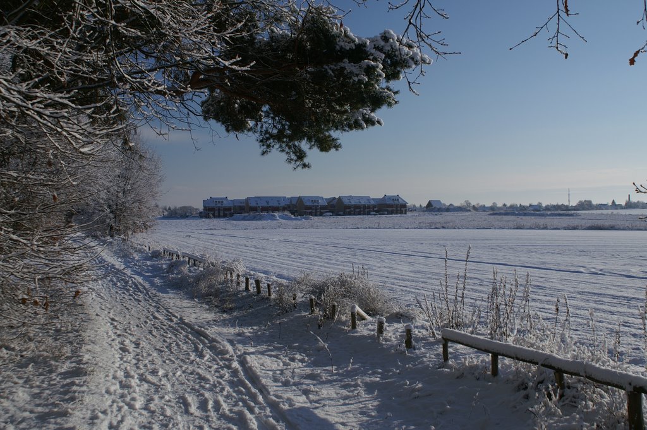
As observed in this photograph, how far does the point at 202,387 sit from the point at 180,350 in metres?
1.77

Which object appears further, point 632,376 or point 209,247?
point 209,247

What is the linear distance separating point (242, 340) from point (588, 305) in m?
9.28

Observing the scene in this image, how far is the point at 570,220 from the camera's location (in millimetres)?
65562

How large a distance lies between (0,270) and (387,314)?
655cm

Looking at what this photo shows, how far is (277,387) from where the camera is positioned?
5543 millimetres

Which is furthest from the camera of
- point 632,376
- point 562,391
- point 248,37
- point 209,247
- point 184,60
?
point 209,247

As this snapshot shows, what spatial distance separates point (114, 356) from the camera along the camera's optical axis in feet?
21.6

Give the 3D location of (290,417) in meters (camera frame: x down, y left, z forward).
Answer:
(2.28, 0.37, 4.66)

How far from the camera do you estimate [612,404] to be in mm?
3770

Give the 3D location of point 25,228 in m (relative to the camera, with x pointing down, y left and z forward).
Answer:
(0.18, 3.94, 5.48)

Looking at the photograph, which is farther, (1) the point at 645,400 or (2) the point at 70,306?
(2) the point at 70,306

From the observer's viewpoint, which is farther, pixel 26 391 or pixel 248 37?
pixel 248 37

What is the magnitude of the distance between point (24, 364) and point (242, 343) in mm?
3269

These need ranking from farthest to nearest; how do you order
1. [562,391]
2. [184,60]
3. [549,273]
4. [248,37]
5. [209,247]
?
[209,247] → [549,273] → [248,37] → [184,60] → [562,391]

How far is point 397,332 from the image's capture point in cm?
727

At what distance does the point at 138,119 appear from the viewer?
14.6 feet

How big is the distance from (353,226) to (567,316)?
59.8 meters

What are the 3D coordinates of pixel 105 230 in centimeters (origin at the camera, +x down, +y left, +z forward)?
(113, 1622, 3077)

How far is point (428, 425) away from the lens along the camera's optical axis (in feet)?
14.4

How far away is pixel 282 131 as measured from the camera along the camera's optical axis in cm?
874

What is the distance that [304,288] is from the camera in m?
10.7

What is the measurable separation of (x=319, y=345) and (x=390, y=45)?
549cm
